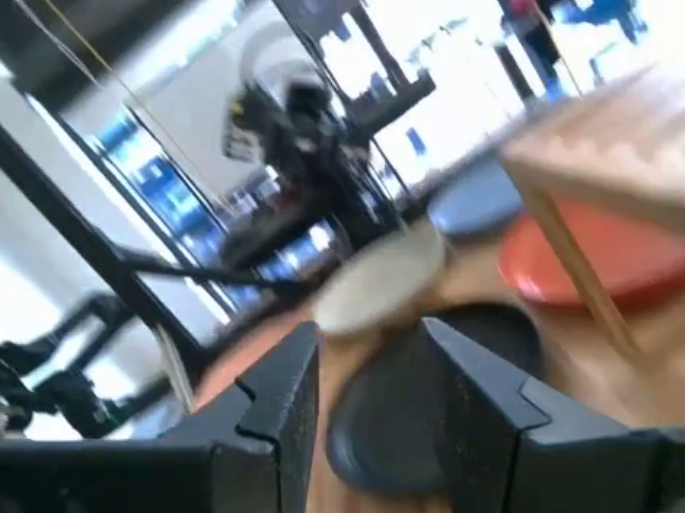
What is the Euclidean distance from the gripper fingertips to the round orange-red plate at (669,265)?
=> Approx. 29.9 cm.
